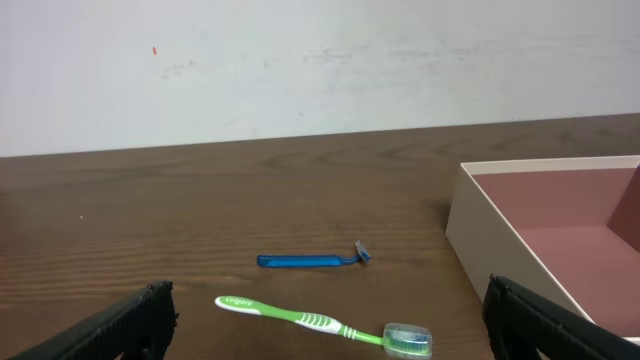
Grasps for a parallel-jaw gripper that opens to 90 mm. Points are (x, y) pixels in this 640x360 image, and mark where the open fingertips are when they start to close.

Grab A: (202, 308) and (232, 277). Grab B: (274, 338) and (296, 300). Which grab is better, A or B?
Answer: B

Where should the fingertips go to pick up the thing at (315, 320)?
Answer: [[279, 334], [292, 304]]

